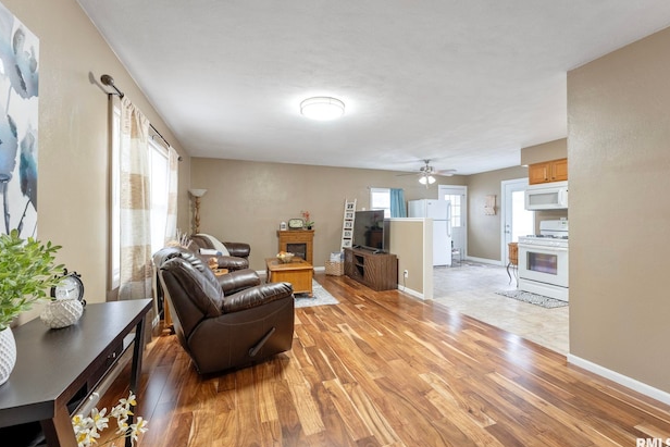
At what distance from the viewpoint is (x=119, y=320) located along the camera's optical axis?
4.23ft

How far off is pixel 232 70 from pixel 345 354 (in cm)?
267

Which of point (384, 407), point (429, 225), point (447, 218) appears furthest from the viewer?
point (447, 218)

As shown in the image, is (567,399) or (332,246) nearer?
(567,399)

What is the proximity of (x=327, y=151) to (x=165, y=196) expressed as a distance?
2824 millimetres

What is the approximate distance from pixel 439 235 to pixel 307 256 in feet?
11.1

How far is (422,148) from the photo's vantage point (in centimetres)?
515

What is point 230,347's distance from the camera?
220 cm

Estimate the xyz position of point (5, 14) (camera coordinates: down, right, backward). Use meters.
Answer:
(-0.83, -1.31, -1.19)

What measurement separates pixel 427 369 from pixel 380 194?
5.58 m

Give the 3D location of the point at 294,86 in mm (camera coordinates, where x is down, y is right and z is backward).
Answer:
(-1312, -385, -2798)

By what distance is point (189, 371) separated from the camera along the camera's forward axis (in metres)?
2.35

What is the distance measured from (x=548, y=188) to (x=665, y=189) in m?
3.06

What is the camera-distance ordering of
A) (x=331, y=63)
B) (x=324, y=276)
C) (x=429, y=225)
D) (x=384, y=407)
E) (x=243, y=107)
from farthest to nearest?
(x=324, y=276)
(x=429, y=225)
(x=243, y=107)
(x=331, y=63)
(x=384, y=407)

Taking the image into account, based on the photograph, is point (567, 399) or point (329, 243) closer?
point (567, 399)

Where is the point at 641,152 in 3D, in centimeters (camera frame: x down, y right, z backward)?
(-50, 214, -200)

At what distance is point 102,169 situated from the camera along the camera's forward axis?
216 cm

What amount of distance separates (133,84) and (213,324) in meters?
2.29

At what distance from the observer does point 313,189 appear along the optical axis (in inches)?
272

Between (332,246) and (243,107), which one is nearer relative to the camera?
(243,107)

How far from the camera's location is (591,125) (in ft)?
7.46

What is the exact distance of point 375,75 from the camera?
259 cm

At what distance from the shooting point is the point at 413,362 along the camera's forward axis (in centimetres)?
245
